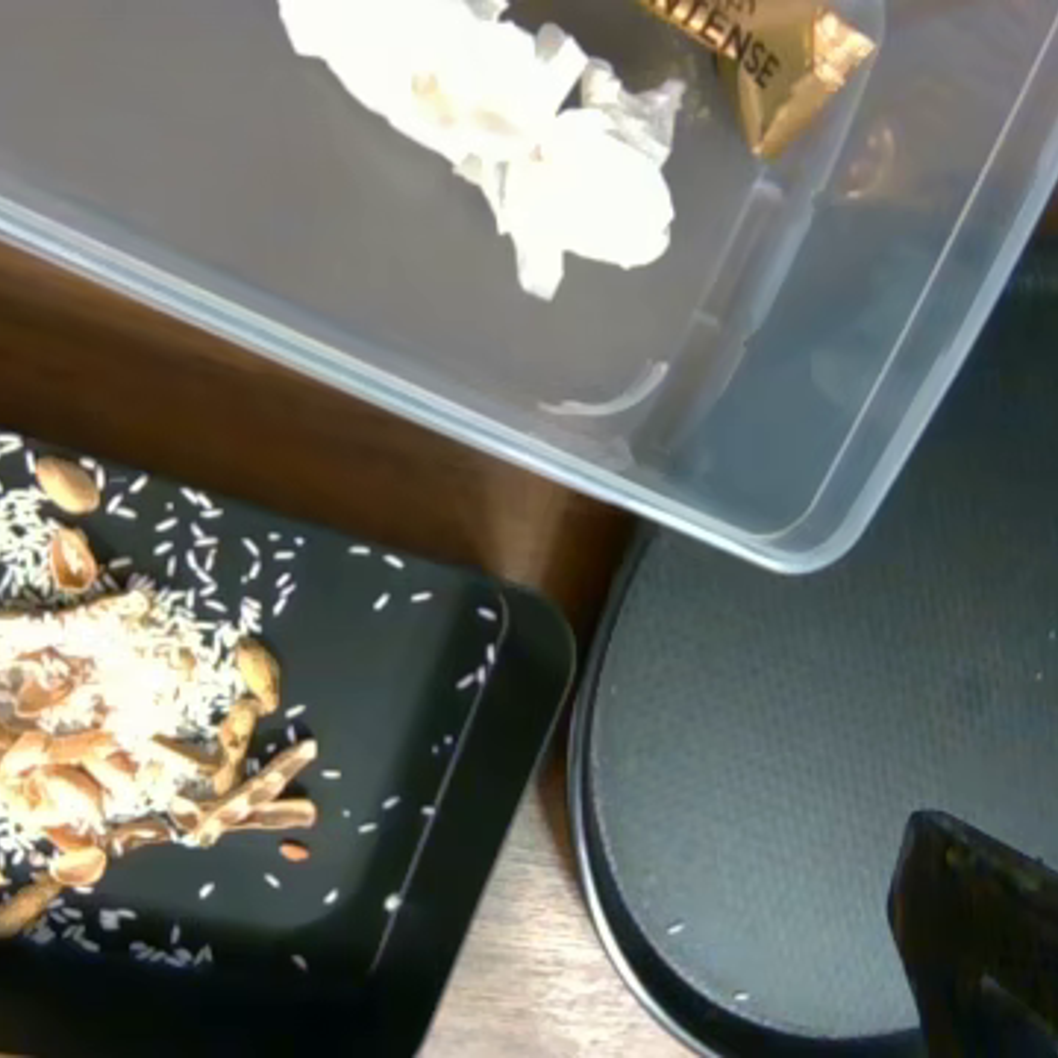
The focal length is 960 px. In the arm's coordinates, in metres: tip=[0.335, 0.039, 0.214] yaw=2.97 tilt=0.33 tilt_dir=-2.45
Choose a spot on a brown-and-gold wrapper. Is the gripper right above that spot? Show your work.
Brown-and-gold wrapper: at (792, 48)
Going straight down, the gripper lands at: (283, 491)
Error right in the image ≈ 0.149 m
Error up in the image ≈ 0.135 m
Image right, in the arm's axes = (cos(yaw), sin(yaw)) = (cos(2.97), sin(2.97)) = (-0.985, 0.171)
Image up, in the arm's axes = (-sin(yaw), cos(yaw)) = (-0.171, -0.985)
Move = error right * image right + error up * image up = 0.149 * (-0.985, 0.171) + 0.135 * (-0.171, -0.985) = (-0.170, -0.107) m
Goal = tip + move = (0.335, 0.039) + (-0.170, -0.107) = (0.165, -0.068) m
Length of the move = sqrt((-0.170)^2 + (-0.107)^2) = 0.201 m
Lined up (within 0.02 m)? 0.201 >= 0.02, so no
